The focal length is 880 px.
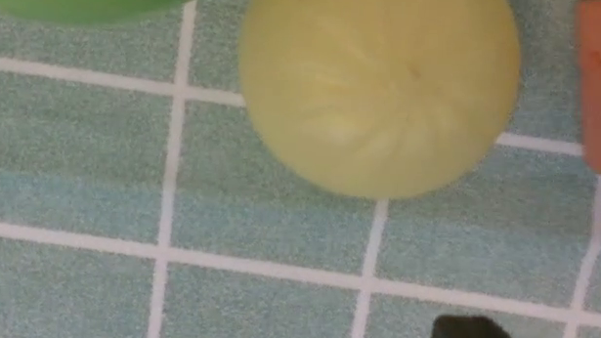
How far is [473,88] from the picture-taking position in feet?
0.523

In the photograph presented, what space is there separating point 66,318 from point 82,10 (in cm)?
9.2

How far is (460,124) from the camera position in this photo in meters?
0.162

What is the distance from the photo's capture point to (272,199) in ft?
0.658

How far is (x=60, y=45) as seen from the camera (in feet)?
0.623

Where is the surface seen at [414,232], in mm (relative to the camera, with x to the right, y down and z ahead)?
(26, 14, 204)

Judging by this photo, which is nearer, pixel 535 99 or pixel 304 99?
pixel 304 99

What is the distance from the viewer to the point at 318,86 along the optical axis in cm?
16.3

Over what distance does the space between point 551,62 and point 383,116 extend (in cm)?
5.4

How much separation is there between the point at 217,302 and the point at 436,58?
0.082m

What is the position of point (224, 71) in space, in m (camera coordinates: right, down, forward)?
(-0.017, -0.021, 0.193)

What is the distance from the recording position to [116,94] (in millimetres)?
193

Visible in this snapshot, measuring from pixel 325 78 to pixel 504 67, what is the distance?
3.2 centimetres

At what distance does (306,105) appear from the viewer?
16.5 centimetres

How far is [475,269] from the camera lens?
0.678 ft

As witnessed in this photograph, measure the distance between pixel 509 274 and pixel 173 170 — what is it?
0.264 feet

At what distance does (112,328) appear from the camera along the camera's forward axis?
0.675 feet

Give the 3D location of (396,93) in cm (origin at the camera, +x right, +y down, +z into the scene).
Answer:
(1.7, -1.4, 15.9)

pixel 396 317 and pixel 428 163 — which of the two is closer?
pixel 428 163

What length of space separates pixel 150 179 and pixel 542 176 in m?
0.088
